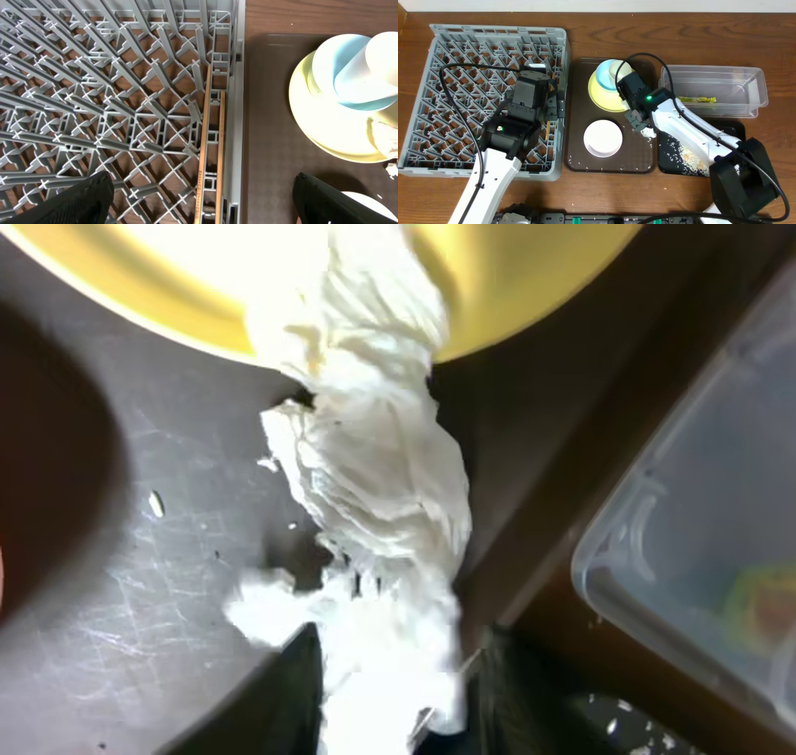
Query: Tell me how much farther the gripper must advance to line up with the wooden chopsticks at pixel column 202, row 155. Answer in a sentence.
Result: Only counting the approach direction, the wooden chopsticks at pixel column 202, row 155 is forward of the fingertip plane by 16.5 centimeters.
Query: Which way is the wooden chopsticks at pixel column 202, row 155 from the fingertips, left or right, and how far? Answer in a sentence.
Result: Centering the tool tip on the wooden chopsticks at pixel column 202, row 155 calls for a sideways translation of 0.3 centimeters to the right.
